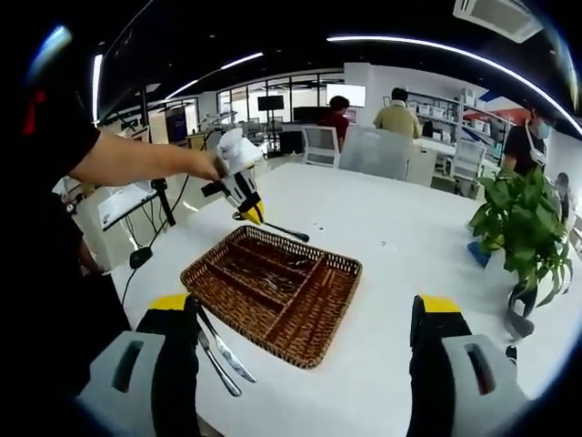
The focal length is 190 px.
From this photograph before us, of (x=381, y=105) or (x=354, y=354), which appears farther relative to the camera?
(x=381, y=105)

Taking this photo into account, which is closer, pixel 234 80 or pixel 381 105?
pixel 381 105

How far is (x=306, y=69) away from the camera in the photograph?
4758 millimetres

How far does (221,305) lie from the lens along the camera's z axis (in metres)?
0.359

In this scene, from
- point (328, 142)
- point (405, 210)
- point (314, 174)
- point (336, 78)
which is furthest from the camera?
point (336, 78)

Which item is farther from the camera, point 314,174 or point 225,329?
point 314,174

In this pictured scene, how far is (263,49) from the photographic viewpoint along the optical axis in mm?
3059

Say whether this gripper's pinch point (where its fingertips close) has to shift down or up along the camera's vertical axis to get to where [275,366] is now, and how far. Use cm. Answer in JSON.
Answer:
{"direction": "down", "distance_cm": 21.2}

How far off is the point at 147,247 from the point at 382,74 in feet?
18.158

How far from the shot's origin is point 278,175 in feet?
3.427

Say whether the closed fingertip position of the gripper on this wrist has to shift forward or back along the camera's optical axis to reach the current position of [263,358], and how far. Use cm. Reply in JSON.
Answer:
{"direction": "forward", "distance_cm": 13.9}

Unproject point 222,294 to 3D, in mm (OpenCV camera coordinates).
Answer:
(-180, 187, 385)

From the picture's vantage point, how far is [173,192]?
3058 millimetres

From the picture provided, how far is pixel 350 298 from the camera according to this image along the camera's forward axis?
1.097 feet

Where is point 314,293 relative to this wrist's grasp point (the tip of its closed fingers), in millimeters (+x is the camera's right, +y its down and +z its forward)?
(17, 118, 259)

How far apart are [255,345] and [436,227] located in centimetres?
67.2

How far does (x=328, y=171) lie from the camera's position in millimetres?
1075

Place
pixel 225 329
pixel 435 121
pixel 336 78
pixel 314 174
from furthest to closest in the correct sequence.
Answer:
pixel 336 78, pixel 435 121, pixel 314 174, pixel 225 329

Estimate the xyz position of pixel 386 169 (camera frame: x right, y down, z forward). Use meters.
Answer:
(0.507, -0.255, 1.036)

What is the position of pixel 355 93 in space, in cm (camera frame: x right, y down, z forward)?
(82.1, -181.6, 242.7)

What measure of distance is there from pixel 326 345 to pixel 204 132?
572.9 cm

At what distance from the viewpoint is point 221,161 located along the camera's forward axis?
1.005 ft

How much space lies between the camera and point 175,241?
21.84 inches

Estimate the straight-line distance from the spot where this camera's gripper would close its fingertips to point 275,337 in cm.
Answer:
24.8

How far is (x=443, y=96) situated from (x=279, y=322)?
5.207 m

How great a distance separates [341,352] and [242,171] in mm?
401

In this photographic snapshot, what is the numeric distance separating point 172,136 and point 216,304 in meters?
6.936
